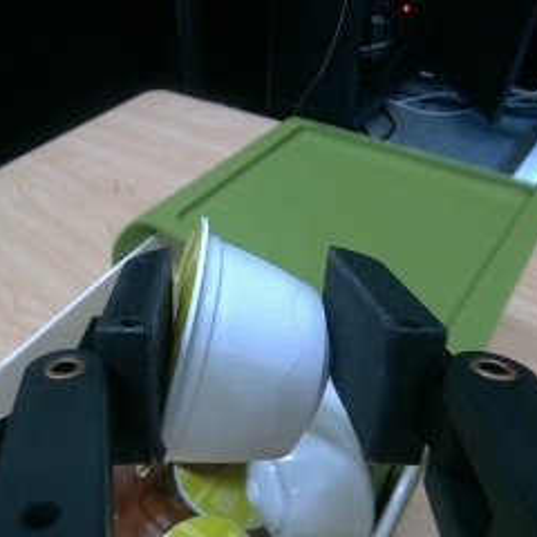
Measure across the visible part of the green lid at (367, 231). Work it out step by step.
Actual span: about 14.0 cm
Edges: (186, 185), (520, 271)
Span in the image = sqrt((520 - 186)^2 + (271 - 185)^2) = 345 px
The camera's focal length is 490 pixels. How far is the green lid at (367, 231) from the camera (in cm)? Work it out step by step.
Depth = focal length * actual span / span in the image = 490 * 14.0 / 345 = 19.9 cm
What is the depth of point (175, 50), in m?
1.341
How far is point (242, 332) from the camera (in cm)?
8.0
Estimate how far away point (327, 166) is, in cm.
24.7
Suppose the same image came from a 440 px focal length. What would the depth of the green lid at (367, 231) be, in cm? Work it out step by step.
Depth = focal length * actual span / span in the image = 440 * 14.0 / 345 = 17.9 cm
